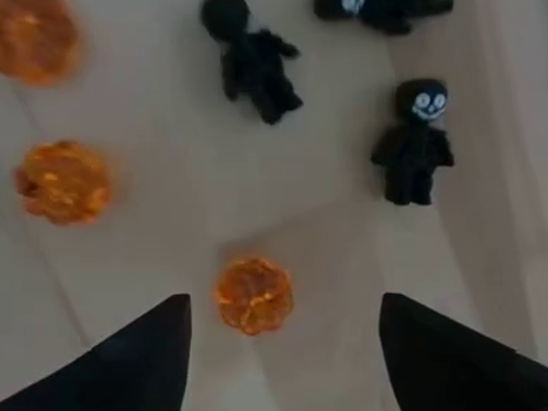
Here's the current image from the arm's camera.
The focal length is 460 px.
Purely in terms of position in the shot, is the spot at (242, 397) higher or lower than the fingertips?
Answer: lower
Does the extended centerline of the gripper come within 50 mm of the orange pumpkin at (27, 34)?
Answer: no
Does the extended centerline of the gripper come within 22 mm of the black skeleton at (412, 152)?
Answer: no
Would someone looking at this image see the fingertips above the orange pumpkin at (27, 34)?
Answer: no
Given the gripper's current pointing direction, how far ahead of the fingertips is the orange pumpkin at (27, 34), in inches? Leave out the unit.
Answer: 0.9
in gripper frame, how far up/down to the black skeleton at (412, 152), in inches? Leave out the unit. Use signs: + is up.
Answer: 1.3
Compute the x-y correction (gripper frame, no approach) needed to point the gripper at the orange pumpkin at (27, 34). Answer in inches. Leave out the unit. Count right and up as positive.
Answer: -2.5, 2.5
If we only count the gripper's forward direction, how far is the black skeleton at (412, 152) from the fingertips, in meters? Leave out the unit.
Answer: 0.031
